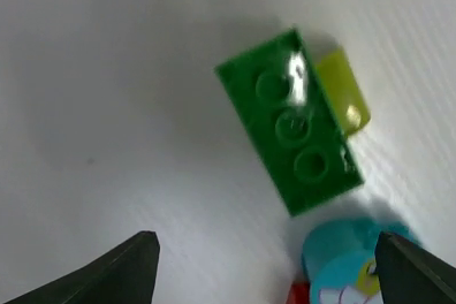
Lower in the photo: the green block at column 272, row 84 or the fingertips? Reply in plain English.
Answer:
In the photo, the fingertips appear lower than the green block at column 272, row 84.
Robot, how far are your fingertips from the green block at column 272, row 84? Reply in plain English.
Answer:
The fingertips are 5.5 cm from the green block at column 272, row 84.
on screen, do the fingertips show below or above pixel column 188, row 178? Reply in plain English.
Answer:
The fingertips appear below pixel column 188, row 178 in the photo.
